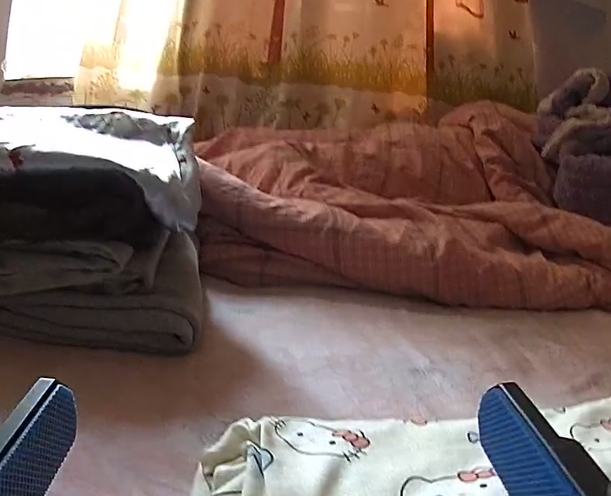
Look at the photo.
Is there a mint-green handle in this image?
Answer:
no
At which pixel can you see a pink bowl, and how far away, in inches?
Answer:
pink bowl not visible
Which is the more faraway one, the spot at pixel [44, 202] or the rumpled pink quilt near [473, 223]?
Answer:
the rumpled pink quilt near [473, 223]
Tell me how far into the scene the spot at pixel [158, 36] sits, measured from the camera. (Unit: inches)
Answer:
around 49.8 inches
